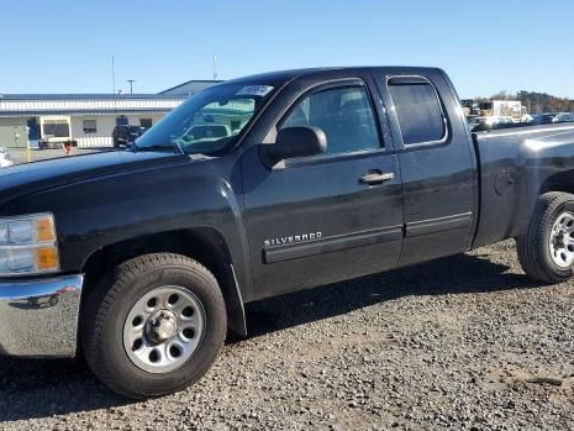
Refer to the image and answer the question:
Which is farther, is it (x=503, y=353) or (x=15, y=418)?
(x=503, y=353)

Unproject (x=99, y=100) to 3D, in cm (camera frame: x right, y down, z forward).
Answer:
(-1770, -1083, 5974)

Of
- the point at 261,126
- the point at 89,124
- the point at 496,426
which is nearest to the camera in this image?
the point at 496,426

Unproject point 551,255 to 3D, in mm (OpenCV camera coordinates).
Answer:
(2304, 344, 5468)

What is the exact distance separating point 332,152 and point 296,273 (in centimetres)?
85

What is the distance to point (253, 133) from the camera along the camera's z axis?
158 inches

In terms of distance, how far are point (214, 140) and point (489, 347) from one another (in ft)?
7.52

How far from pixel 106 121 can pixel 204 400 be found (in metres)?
60.1

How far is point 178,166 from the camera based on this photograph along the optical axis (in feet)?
12.2

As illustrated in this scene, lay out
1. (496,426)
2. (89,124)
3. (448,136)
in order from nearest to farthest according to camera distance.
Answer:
(496,426) < (448,136) < (89,124)

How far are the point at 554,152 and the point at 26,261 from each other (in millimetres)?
4361

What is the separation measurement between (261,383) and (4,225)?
1696 mm

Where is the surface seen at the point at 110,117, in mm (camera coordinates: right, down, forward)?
(-16845, -9306, 60400)

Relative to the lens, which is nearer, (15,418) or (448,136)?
(15,418)

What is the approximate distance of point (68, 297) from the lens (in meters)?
3.35

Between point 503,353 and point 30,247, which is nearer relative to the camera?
point 30,247

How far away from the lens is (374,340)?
439cm

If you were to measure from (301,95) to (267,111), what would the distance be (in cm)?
30

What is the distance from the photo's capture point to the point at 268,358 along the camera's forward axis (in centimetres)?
415

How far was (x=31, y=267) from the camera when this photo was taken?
11.0ft

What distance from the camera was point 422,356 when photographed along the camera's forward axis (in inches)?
160

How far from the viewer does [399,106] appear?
184 inches

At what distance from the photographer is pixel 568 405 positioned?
333 centimetres
